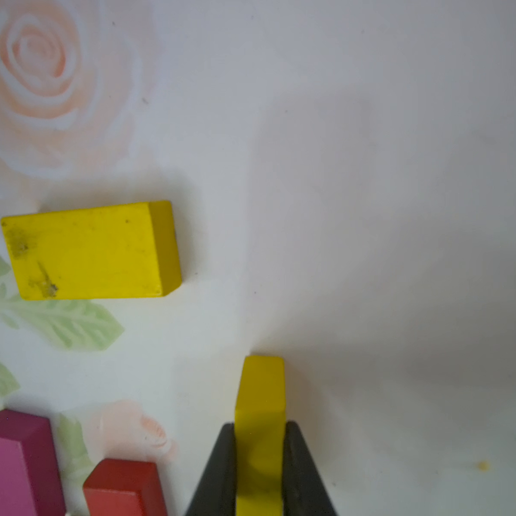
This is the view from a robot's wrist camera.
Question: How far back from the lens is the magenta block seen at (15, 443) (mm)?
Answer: 136

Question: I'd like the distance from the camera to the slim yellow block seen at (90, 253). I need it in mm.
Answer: 103

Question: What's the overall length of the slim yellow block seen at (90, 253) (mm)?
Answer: 65

